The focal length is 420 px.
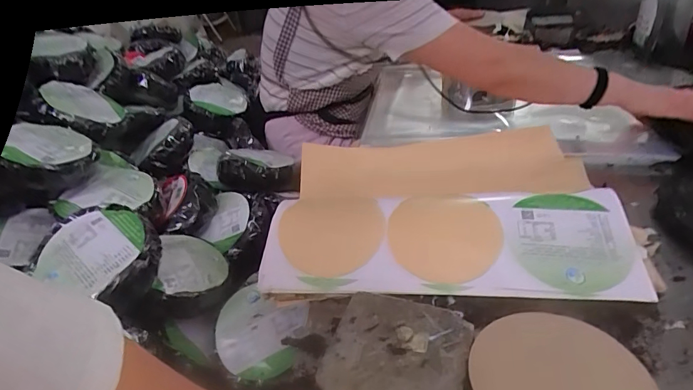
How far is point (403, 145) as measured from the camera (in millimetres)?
859

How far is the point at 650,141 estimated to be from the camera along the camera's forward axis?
78.1 cm

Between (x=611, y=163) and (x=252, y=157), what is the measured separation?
68.7 cm

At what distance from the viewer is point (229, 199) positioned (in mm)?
832

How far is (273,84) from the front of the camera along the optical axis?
3.136 ft

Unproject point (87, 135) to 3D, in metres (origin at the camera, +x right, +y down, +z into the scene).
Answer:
(-0.476, -0.109, 0.777)

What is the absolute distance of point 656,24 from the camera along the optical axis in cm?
109.4

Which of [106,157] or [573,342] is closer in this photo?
[573,342]

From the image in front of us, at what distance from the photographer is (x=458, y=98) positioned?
107.3 centimetres

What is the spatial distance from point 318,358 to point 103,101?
0.713m

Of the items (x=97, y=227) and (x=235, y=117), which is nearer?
(x=97, y=227)

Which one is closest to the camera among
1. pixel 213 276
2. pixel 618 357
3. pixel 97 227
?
pixel 618 357

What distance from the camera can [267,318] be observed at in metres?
0.649

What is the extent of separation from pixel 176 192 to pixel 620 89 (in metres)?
0.822

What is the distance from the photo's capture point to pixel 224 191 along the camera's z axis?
883mm

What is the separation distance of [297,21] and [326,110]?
0.221 metres

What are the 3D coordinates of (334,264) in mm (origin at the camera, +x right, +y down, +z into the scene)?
(-19, 110, 670)

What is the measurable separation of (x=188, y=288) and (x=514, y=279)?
0.457m

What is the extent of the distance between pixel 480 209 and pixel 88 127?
719 millimetres

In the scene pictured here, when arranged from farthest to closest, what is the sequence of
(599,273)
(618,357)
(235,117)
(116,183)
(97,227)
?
1. (235,117)
2. (116,183)
3. (97,227)
4. (599,273)
5. (618,357)

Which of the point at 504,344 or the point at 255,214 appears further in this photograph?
the point at 255,214

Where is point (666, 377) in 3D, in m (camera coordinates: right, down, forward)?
(0.333, 0.190, 0.440)

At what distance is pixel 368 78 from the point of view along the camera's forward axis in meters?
0.993
